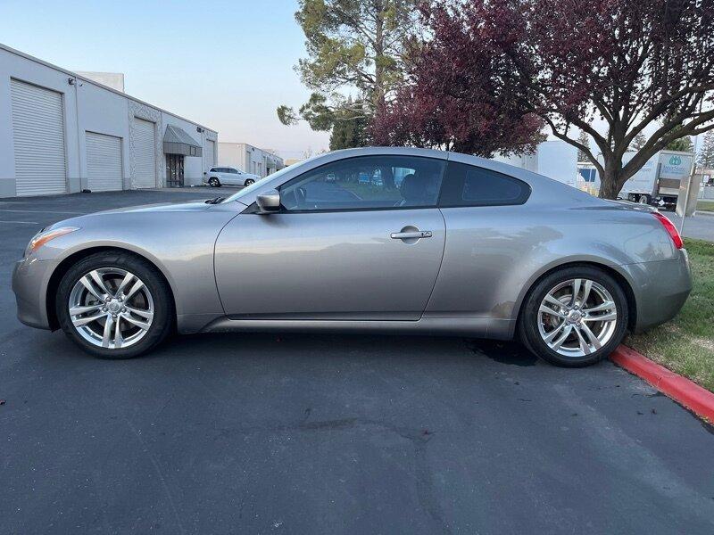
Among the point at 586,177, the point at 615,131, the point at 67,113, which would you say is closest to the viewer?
the point at 615,131

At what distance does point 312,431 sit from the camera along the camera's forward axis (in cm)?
294

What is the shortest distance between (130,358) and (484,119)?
7942 millimetres

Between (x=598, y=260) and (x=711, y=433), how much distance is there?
1299 millimetres

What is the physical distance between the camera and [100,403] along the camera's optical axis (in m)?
3.22

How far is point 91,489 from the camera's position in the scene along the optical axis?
2.38 meters

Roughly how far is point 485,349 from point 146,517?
288cm

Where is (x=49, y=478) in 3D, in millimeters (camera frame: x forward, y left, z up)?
(2453, 1392, -956)

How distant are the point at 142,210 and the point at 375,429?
235 cm

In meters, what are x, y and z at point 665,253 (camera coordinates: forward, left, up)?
(3.96, -2.25, 0.10)

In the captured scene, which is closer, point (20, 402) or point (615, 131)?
point (20, 402)

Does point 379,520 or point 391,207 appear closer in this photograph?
point 379,520

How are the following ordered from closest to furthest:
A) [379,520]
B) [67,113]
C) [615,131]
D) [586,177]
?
[379,520], [615,131], [67,113], [586,177]

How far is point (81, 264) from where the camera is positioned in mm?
3805

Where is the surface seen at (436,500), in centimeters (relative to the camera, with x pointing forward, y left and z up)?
(236, -35, -102)

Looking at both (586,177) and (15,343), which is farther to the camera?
(586,177)

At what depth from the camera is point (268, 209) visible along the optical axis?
3713mm

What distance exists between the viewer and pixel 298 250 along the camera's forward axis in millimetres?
3719

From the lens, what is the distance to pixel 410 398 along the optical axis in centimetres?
339

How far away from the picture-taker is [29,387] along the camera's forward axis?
341 cm

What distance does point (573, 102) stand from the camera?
25.9 ft

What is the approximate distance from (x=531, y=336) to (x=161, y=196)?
86.4ft

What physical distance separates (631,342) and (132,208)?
4.07m
